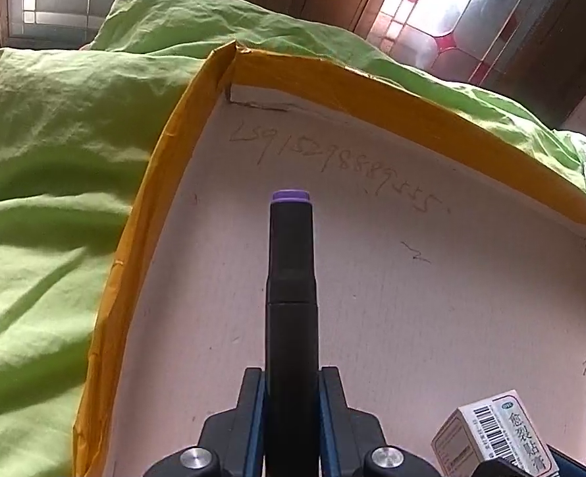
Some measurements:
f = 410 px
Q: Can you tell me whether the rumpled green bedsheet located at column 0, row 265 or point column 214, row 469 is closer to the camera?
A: point column 214, row 469
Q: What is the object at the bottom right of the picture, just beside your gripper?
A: A small printed box
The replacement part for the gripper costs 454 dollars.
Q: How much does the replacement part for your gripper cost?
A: The replacement part costs 454 dollars.
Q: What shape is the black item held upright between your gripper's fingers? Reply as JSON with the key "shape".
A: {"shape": "cylinder"}
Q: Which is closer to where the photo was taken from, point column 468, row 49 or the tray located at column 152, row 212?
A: the tray located at column 152, row 212
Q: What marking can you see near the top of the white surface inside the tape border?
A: A long string of digits is handwritten there.
